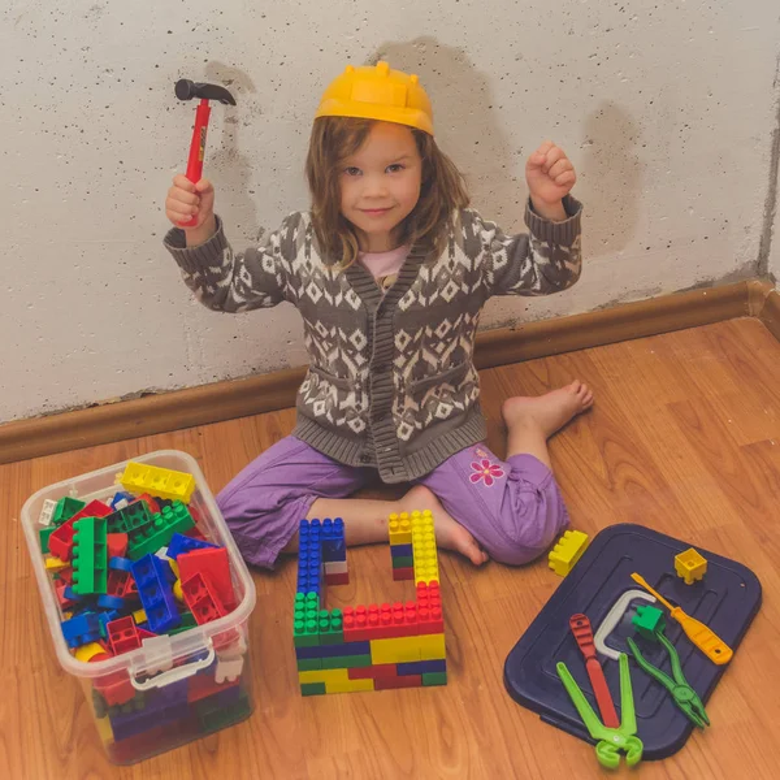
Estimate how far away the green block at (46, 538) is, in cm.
102.2
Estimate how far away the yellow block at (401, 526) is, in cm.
105.9
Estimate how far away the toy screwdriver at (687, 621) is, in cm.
99.4
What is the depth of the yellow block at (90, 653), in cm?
92.5
